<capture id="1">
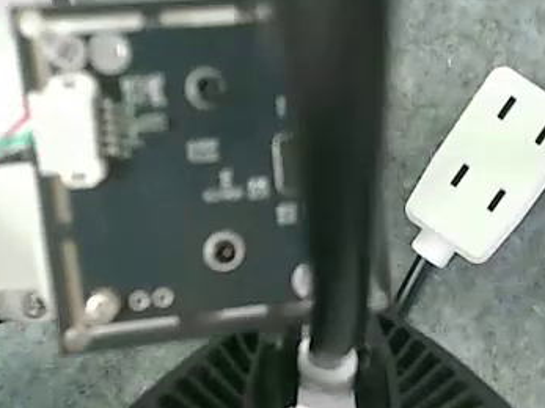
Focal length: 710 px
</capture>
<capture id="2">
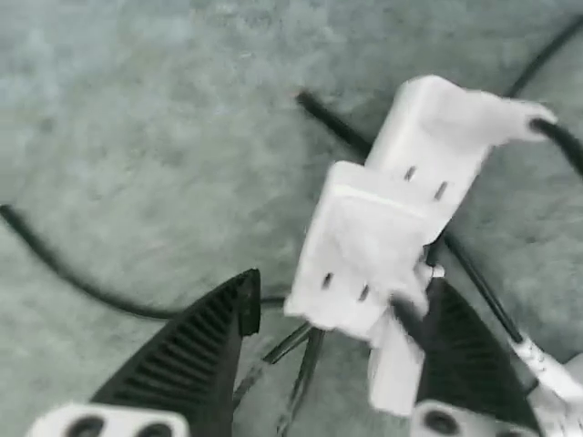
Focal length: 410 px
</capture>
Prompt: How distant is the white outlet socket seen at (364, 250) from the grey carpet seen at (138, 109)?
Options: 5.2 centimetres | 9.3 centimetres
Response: 9.3 centimetres

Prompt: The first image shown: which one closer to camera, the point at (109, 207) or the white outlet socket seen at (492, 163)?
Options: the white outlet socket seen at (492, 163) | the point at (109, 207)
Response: the point at (109, 207)

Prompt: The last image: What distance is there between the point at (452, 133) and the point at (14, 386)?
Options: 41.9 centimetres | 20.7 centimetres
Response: 20.7 centimetres

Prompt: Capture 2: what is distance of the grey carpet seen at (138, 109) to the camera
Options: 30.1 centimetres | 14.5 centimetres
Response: 14.5 centimetres

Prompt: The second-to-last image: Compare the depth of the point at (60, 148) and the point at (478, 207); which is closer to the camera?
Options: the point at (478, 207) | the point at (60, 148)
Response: the point at (60, 148)

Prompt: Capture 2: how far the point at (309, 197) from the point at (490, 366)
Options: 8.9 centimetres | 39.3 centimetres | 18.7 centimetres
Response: 8.9 centimetres

